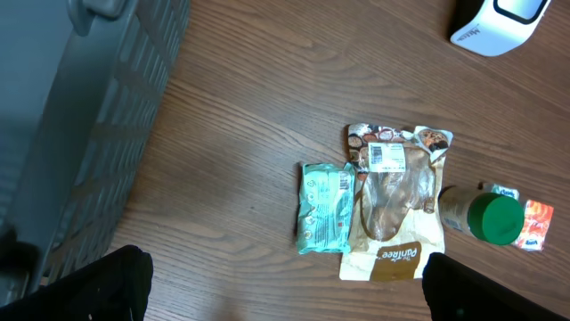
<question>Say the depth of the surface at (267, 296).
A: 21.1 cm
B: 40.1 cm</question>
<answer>B</answer>
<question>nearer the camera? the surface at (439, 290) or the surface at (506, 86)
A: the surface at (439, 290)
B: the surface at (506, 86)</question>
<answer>A</answer>
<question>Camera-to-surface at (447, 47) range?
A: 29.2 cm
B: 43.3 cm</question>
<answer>B</answer>
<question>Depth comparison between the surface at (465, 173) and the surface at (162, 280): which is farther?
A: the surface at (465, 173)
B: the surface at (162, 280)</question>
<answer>A</answer>
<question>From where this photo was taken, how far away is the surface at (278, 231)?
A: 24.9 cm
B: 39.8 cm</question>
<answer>B</answer>
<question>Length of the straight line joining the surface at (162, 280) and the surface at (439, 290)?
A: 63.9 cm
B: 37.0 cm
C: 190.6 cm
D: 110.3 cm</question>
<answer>B</answer>
